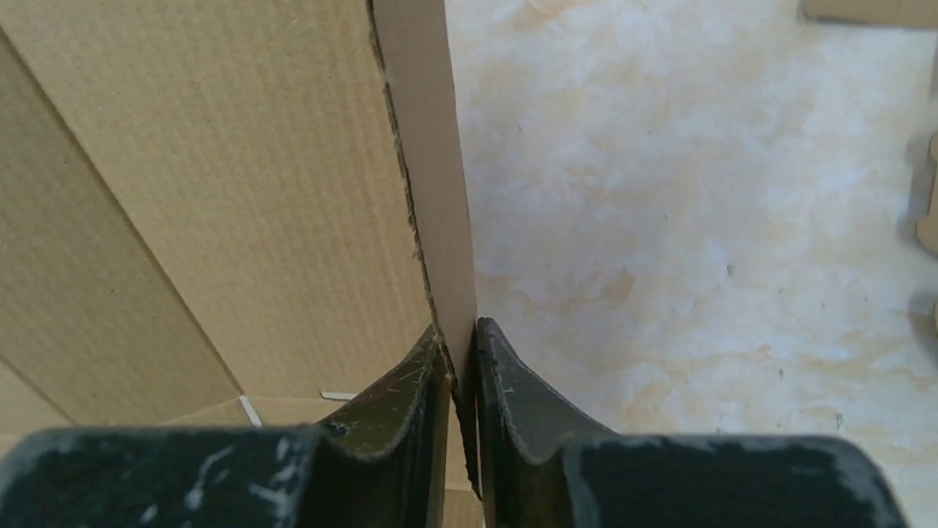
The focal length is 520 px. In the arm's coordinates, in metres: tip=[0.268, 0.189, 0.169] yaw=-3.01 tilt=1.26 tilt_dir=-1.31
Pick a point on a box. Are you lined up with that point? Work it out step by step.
Box: at (220, 263)
Where the gripper would land if lowered vertically: (577, 391)
Error right in the picture ≈ -0.066 m
Error up in the picture ≈ 0.019 m
Picture right, in the arm's axes = (cos(yaw), sin(yaw)) = (cos(-3.01), sin(-3.01)) = (-0.991, -0.131)
Picture up, in the arm's axes = (-sin(yaw), cos(yaw)) = (0.131, -0.991)
Move = error right × picture right + error up × picture up = -0.066 × (-0.991, -0.131) + 0.019 × (0.131, -0.991) = (0.068, -0.010) m
New position = tip + move = (0.268, 0.189) + (0.068, -0.010) = (0.336, 0.179) m
Length of the move = √(0.068² + (-0.010)²) = 0.069 m
Lined up (within 0.02 m)? 0.069 ≥ 0.02, so no
